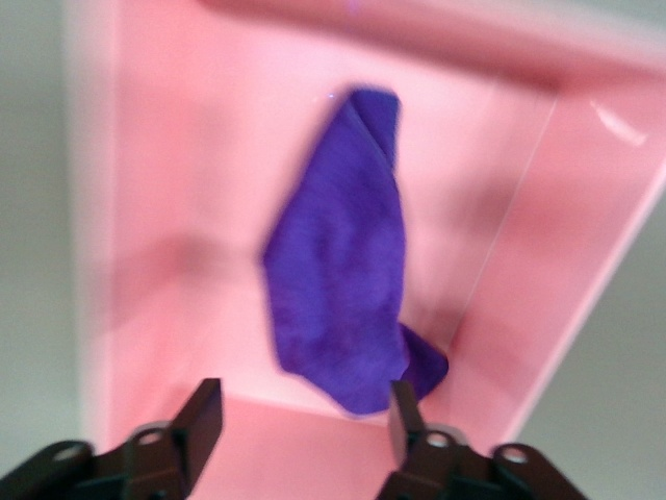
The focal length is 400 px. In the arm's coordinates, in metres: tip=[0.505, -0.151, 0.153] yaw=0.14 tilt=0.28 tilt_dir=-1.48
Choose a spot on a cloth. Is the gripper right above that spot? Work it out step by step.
Cloth: at (338, 281)
Going straight down, the gripper lands at: (320, 269)
Error right in the image ≈ 0.013 m
Error up in the image ≈ -0.009 m
Image right, in the arm's axes = (cos(yaw), sin(yaw)) = (cos(0.14), sin(0.14)) = (0.990, 0.140)
Image up, in the arm's axes = (-sin(yaw), cos(yaw)) = (-0.140, 0.990)
Move = error right × image right + error up × image up = 0.013 × (0.990, 0.140) + (-0.009) × (-0.140, 0.990) = (0.014, -0.007) m
Goal = tip + move = (0.505, -0.151) + (0.014, -0.007) = (0.519, -0.158) m
Distance to move = √(0.014² + (-0.007)²) = 0.016 m
Lined up (within 0.02 m)? 0.016 < 0.02, so yes
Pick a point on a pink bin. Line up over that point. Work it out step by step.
Pink bin: at (583, 208)
Going straight down, the gripper lands at: (320, 269)
Error right in the image ≈ 0.143 m
Error up in the image ≈ 0.056 m
Image right, in the arm's axes = (cos(yaw), sin(yaw)) = (cos(0.14), sin(0.14)) = (0.990, 0.140)
Image up, in the arm's axes = (-sin(yaw), cos(yaw)) = (-0.140, 0.990)
Move = error right × image right + error up × image up = 0.143 × (0.990, 0.140) + 0.056 × (-0.140, 0.990) = (0.134, 0.075) m
Goal = tip + move = (0.505, -0.151) + (0.134, 0.075) = (0.639, -0.076) m
Distance to move = √(0.134² + 0.075²) = 0.154 m
Lined up to begin with (within 0.02 m)? 0.154 ≥ 0.02, so no
